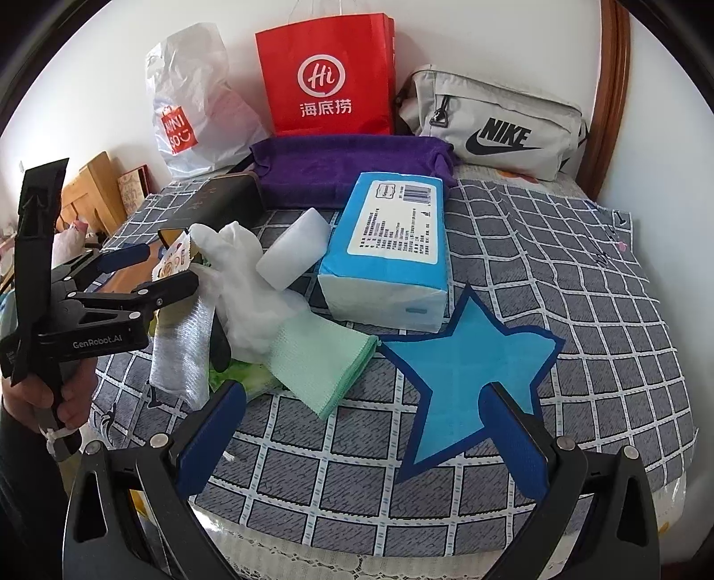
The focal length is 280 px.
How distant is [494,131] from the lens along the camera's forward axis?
0.36 m

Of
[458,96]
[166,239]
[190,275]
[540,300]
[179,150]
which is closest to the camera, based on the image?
[190,275]

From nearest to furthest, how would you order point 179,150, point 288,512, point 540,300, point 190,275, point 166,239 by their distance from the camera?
point 288,512 < point 190,275 < point 540,300 < point 166,239 < point 179,150

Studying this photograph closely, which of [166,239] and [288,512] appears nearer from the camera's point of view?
[288,512]

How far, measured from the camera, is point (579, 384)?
167 mm

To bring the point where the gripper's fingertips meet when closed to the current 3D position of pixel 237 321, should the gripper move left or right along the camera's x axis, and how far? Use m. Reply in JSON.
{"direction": "left", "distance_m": 0.080}

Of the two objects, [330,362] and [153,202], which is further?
[153,202]

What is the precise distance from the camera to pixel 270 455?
0.519ft

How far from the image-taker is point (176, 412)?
173 millimetres

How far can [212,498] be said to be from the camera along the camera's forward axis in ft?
0.43

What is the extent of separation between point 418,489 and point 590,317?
23.3cm

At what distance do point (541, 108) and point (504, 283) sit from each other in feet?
1.25

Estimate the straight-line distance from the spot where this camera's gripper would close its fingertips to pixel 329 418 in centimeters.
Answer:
6.6

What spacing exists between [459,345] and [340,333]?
0.299 feet

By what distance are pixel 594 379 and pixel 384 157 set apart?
43.3cm

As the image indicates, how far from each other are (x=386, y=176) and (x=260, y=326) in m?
0.20

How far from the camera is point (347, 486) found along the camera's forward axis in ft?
0.47

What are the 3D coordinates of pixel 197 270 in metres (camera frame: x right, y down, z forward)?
(-0.121, -0.024, 0.174)

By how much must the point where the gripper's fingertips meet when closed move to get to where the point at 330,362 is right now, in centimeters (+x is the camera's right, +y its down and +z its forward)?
(-2.2, 0.3, 4.9)

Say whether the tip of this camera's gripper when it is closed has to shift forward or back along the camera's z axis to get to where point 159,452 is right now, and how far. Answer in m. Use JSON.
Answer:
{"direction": "back", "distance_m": 0.075}

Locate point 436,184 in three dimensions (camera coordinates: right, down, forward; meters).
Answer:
(0.073, -0.119, 0.250)

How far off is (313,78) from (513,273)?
0.44 m

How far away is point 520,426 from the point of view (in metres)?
0.07

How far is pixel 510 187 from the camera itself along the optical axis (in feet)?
1.19

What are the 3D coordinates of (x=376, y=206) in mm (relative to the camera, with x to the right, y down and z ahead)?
(12, -84, 227)

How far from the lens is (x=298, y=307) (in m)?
0.20

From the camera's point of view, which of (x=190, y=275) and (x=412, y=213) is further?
(x=412, y=213)
